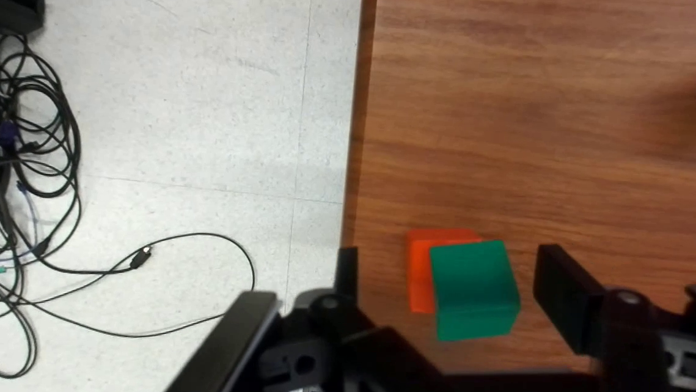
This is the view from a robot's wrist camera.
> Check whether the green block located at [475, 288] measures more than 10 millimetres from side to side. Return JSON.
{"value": true}
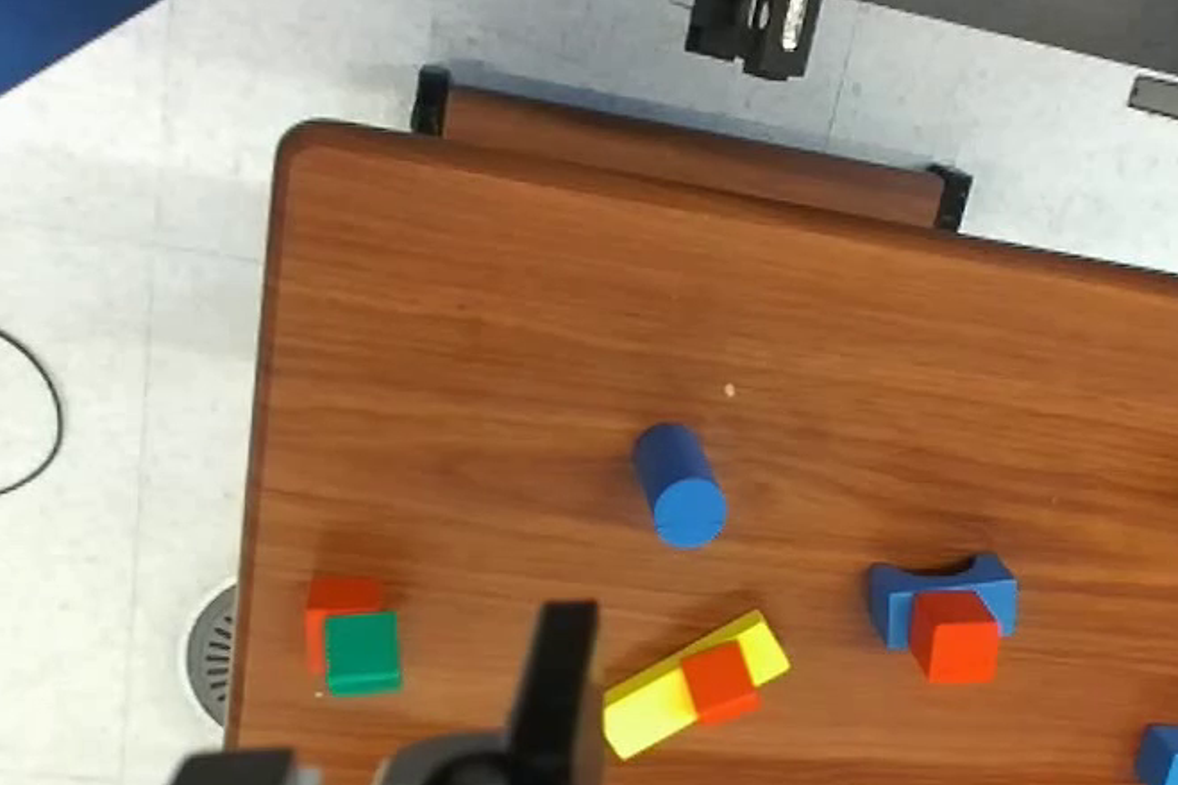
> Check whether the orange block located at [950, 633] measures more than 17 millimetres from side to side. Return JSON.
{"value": true}
